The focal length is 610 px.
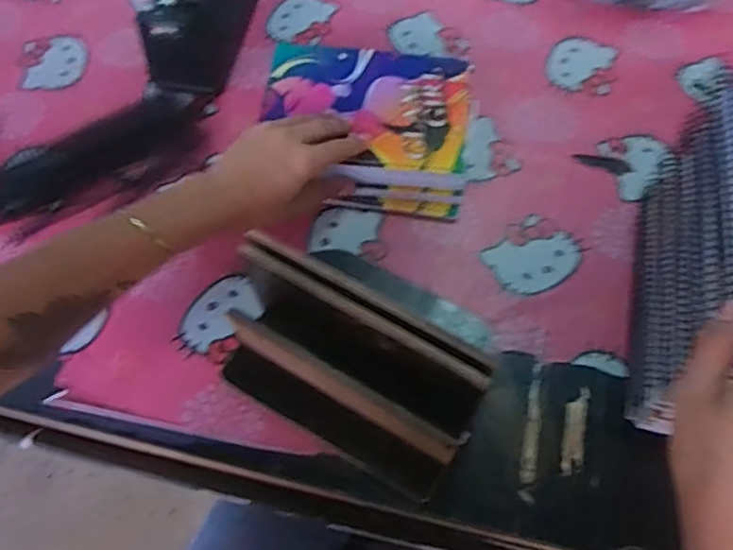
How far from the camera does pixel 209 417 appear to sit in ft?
1.63

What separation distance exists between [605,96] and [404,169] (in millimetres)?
252

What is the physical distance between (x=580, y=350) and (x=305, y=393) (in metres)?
0.23

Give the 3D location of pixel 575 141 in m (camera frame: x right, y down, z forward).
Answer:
(0.214, -0.137, 0.615)

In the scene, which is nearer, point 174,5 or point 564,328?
point 564,328

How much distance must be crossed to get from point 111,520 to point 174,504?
0.453 feet

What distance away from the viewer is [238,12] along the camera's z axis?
686 millimetres

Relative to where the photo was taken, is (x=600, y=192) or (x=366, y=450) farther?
(x=600, y=192)

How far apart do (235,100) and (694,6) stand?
53.3 centimetres

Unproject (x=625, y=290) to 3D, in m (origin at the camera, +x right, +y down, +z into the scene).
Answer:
(0.230, 0.014, 0.532)

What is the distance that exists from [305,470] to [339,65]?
0.39 meters

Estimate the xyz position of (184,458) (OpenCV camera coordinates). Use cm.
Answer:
(-14.9, 15.1, 50.4)

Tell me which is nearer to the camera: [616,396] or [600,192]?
[616,396]

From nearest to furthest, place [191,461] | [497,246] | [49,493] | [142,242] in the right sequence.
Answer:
[142,242], [191,461], [497,246], [49,493]

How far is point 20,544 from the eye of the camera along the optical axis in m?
1.32

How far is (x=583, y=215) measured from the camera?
0.57 metres

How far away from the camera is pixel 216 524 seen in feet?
2.18

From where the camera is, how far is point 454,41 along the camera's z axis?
0.69 m

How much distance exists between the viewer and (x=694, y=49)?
0.68 meters

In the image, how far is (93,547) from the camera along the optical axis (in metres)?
1.33

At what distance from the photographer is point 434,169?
21.92 inches

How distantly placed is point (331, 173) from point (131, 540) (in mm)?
1143

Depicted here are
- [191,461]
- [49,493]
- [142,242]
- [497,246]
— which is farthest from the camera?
[49,493]
